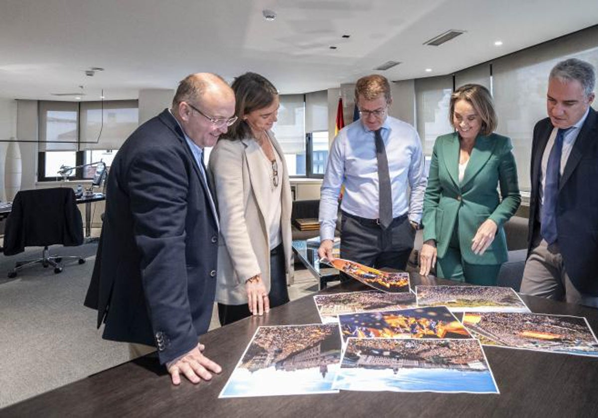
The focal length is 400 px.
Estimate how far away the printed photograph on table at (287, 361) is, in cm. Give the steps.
Opposite edges: (218, 396), (338, 390)
Real span ≈ 24.8 cm
Span in the image = √((338 - 218)² + (396 - 390)²) = 120 px
Distance from the camera = focal length × real span / span in the image = 400 × 24.8 / 120 = 82.7 cm
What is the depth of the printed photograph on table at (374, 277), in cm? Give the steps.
Opposite edges: (329, 263), (410, 280)
Real span ≈ 28.1 cm
Span in the image = √((410 - 329)² + (280 - 263)²) = 83 px
Distance from the camera = focal length × real span / span in the image = 400 × 28.1 / 83 = 135.4 cm
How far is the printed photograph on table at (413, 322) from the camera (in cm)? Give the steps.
Opposite edges: (339, 329), (462, 325)
Real span ≈ 31.2 cm
Span in the image = √((462 - 339)² + (329 - 325)²) = 123 px
Distance from the camera = focal length × real span / span in the image = 400 × 31.2 / 123 = 101.5 cm
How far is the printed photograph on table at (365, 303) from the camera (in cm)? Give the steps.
Opposite edges: (316, 309), (416, 300)
Real span ≈ 30.0 cm
Span in the image = √((416 - 316)² + (309 - 300)²) = 100 px
Distance from the camera = focal length × real span / span in the image = 400 × 30.0 / 100 = 120.0 cm
